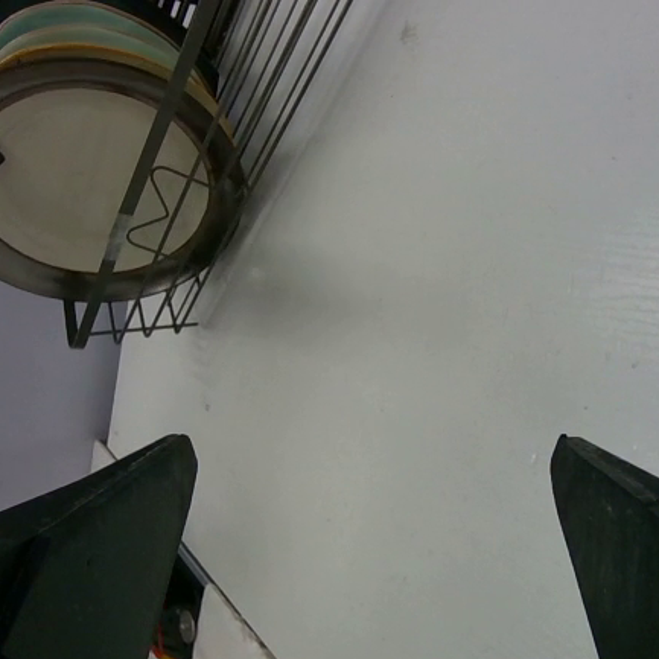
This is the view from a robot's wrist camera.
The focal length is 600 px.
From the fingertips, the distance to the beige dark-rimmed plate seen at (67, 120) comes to 38.5cm.
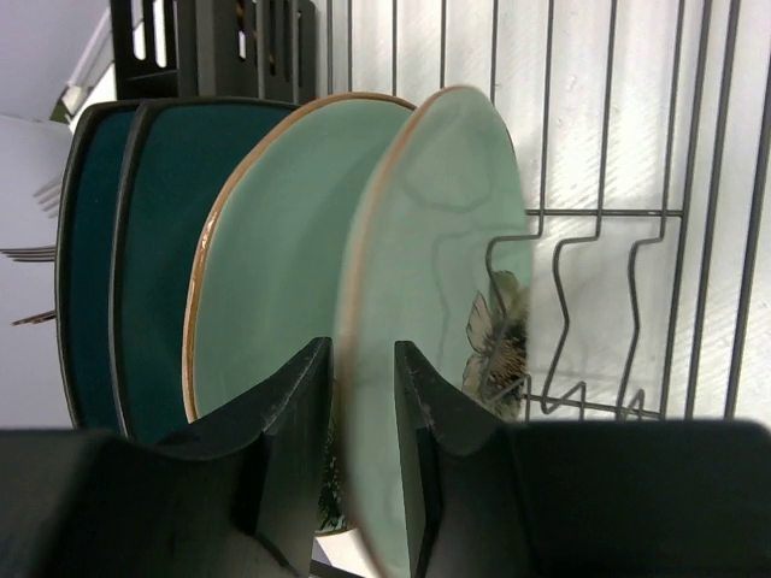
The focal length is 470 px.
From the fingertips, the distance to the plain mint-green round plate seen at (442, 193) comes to 7.0cm.
